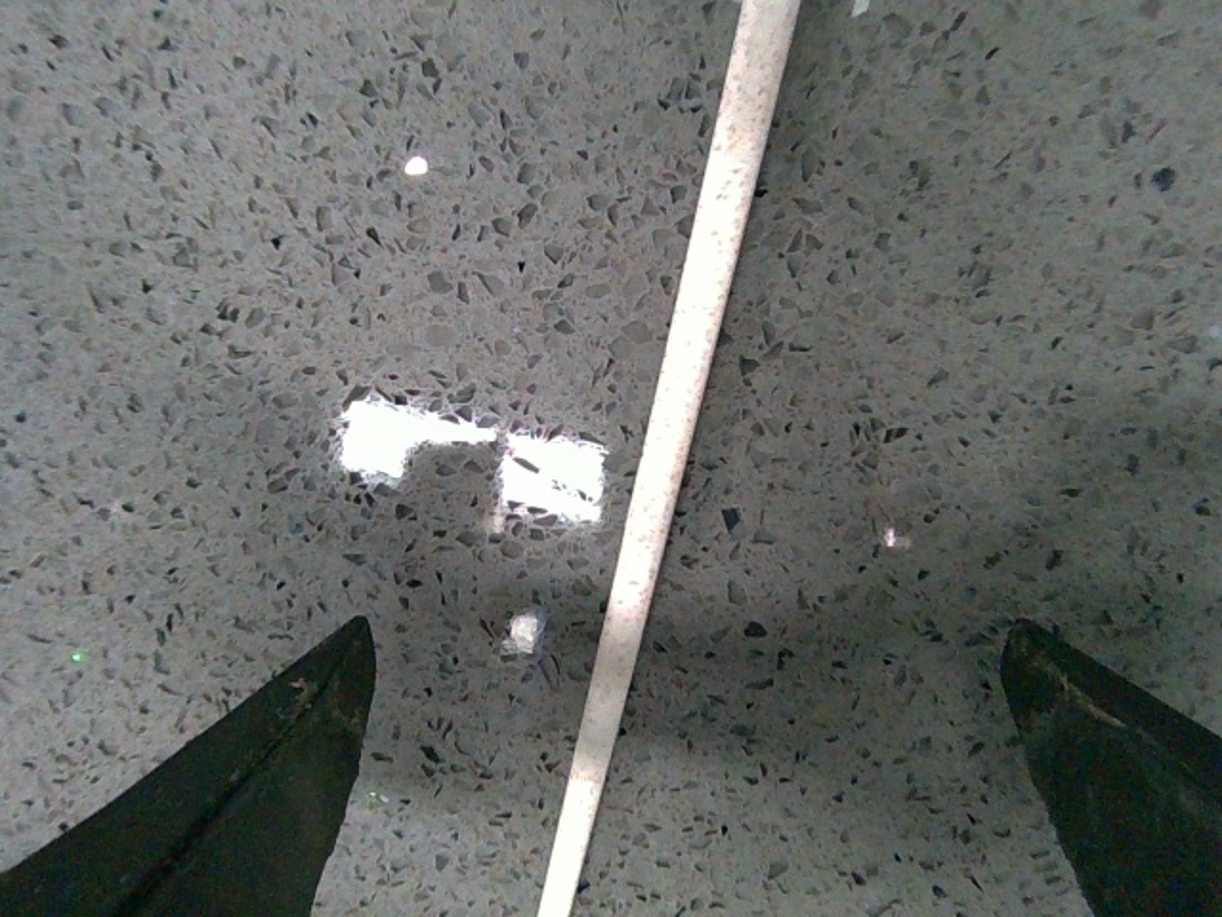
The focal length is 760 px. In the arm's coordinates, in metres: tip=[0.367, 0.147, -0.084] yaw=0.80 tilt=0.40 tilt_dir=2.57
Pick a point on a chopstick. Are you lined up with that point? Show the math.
Chopstick: pixel (669, 459)
Where the gripper would land: (671, 614)
Gap right in the image ~ -0.001 m
Gap up in the image ~ 0.023 m
Image right, in the arm's axes = (cos(yaw), sin(yaw)) = (cos(0.80), sin(0.80)) = (0.697, 0.717)
Image up, in the arm's axes = (-sin(yaw), cos(yaw)) = (-0.717, 0.697)
Move = gap right * image right + gap up * image up = -0.001 * (0.697, 0.717) + 0.023 * (-0.717, 0.697) = (-0.017, 0.015) m
Target = tip + move = (0.367, 0.147) + (-0.017, 0.015) = (0.350, 0.162) m
Distance to move = sqrt((-0.017)**2 + 0.015**2) = 0.023 m
Lined up (within 0.02 m)? 0.023 >= 0.02, so no
